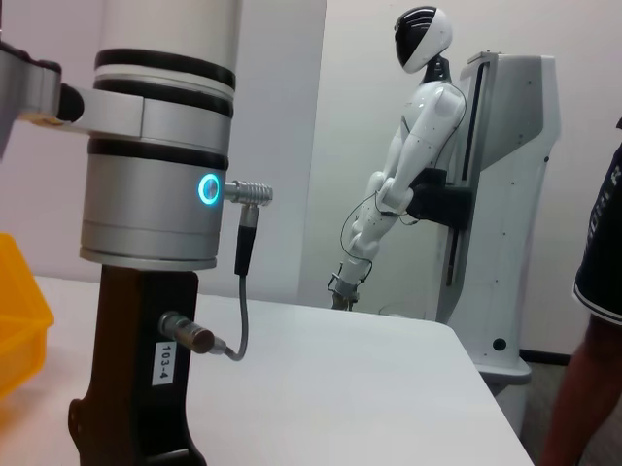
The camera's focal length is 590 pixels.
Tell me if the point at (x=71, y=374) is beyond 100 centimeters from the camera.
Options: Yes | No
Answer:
No
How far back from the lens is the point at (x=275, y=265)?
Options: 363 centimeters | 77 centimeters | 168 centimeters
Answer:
77 centimeters
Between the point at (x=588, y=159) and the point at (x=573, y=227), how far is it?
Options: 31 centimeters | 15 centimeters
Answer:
31 centimeters
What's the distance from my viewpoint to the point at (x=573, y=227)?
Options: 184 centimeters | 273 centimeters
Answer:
273 centimeters
